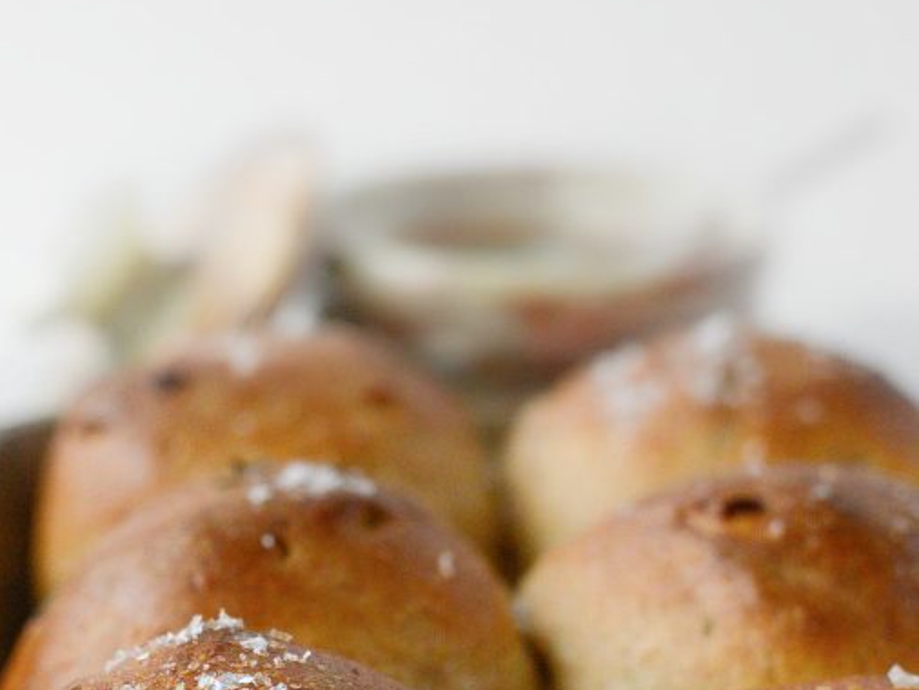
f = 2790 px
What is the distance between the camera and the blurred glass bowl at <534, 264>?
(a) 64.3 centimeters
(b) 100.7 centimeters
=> a
